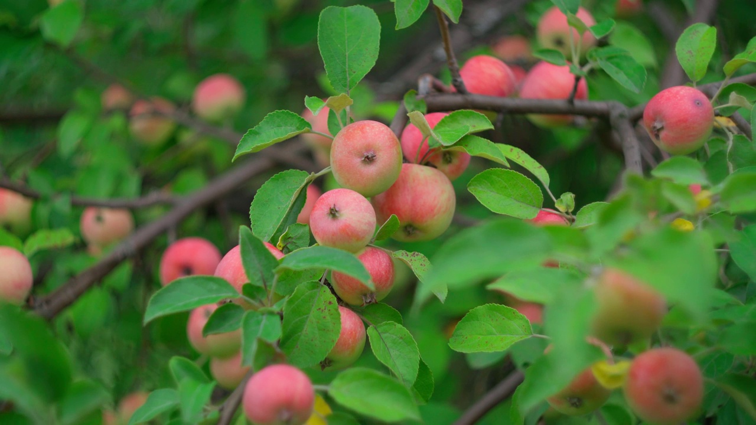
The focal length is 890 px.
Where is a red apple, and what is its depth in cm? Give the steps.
Position in the image: (418, 203)
Endpoints: (378, 222), (452, 186)
Size in pixels = √((452 − 378)² + (222 − 186)²) = 82 px
Real size ≈ 6.2 cm
Depth = focal length × real size / size in pixels = 890 × 6.2 / 82 = 67.3 cm
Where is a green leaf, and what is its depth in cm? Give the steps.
Position in the image: (488, 252)
Endpoints: (429, 272), (548, 236)
Size in pixels = √((548 − 429)² + (272 − 236)²) = 124 px
Real size ≈ 6.5 cm
Depth = focal length × real size / size in pixels = 890 × 6.5 / 124 = 46.7 cm
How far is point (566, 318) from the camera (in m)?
0.45
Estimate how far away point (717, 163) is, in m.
0.70
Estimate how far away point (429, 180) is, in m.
0.68
